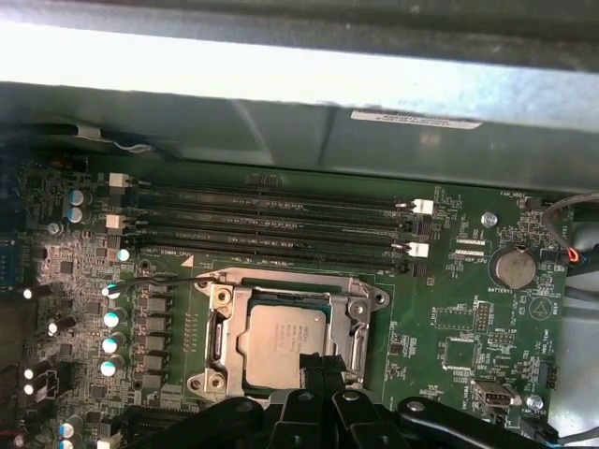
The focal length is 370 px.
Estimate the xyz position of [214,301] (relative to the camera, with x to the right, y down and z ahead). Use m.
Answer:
(-0.045, 0.039, 0.196)

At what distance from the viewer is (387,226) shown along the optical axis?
194mm

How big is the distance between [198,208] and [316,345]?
9.6 centimetres

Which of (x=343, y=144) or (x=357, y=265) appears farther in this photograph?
(x=357, y=265)

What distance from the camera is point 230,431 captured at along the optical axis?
9.8 cm

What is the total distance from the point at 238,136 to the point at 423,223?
0.100m

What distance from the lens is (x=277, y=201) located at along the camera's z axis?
0.645 feet

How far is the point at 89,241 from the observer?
202 millimetres

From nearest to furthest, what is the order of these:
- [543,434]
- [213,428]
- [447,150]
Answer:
[213,428] < [447,150] < [543,434]

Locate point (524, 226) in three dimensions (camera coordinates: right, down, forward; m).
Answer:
(0.120, -0.001, 0.196)

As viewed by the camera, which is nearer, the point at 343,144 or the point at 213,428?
the point at 213,428

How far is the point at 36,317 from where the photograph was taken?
20.4 cm

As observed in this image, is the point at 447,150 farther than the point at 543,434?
No

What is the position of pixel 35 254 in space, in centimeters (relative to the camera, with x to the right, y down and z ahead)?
(-14.5, 1.4, 20.1)

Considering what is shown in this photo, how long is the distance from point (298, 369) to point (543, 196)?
15.8 cm

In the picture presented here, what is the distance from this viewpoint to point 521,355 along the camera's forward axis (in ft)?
0.654

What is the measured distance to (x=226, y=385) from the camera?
0.198 metres

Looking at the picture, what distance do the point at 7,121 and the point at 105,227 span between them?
7.4 cm

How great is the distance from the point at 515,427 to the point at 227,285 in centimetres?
17.6

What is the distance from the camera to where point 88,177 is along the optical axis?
200 millimetres

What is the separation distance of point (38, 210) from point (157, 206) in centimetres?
6.8

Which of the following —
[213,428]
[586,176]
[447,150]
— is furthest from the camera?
[586,176]

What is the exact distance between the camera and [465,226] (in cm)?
19.7
